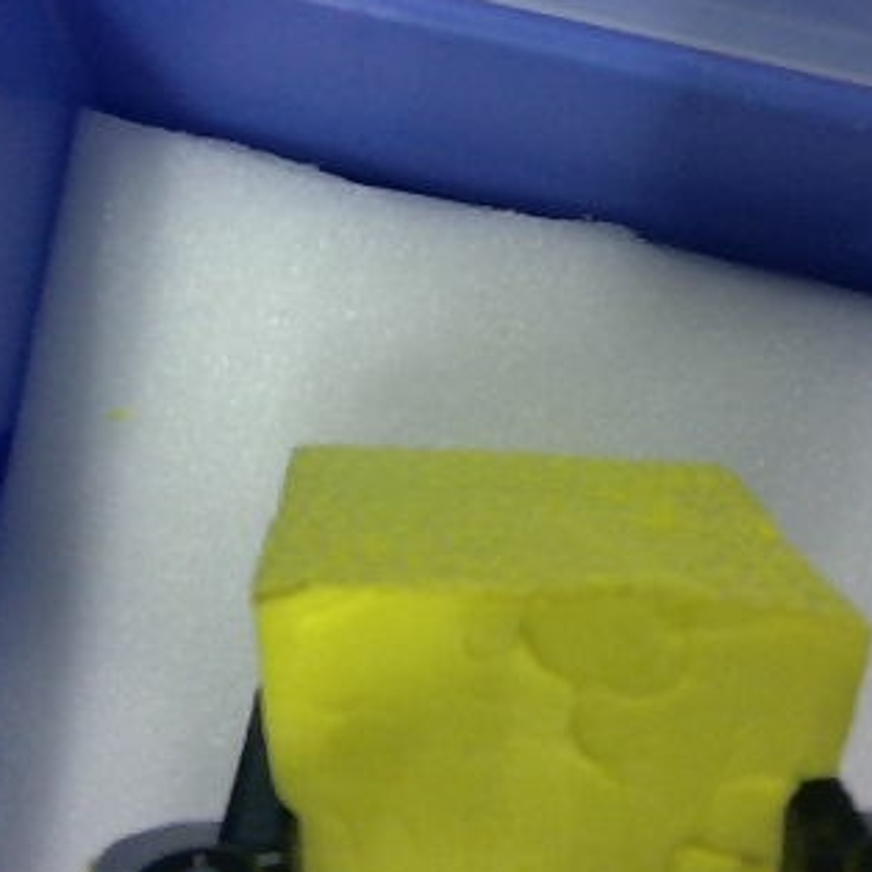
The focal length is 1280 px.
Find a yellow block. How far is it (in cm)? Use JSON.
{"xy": [562, 709], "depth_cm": 12.8}
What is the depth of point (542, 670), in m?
0.128
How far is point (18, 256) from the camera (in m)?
0.183
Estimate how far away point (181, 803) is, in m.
0.205
